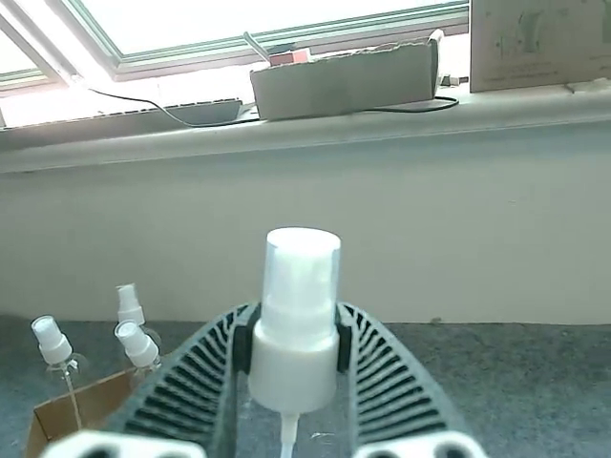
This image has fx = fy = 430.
Depth order question: does the surface at x=464, y=115 come after the surface at x=91, y=348 going away from the camera?
No
Nearer to camera: the surface at x=12, y=343, or the surface at x=470, y=319?
The surface at x=470, y=319
Next, the distance between the surface at x=498, y=32 and the surface at x=252, y=96. Roughly is fine. Don't use digits.
Two hundred seventy-three millimetres
Could you estimate how far the surface at x=498, y=32 is from the camera? Roughly is fine. Don't use digits.
Four hundred twenty-two millimetres
How far from the surface at x=12, y=343 is the surface at x=470, y=319? Roughly is fine. Don't use digits.
Six hundred thirty-four millimetres
